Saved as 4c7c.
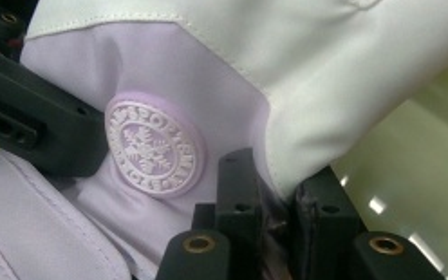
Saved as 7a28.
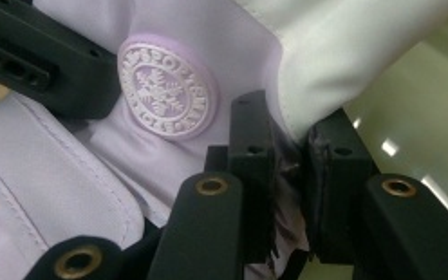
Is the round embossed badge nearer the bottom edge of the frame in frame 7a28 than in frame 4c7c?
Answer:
No.
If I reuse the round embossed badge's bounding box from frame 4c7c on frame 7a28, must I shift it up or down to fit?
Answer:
Up.
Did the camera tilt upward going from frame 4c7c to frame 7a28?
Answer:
No.
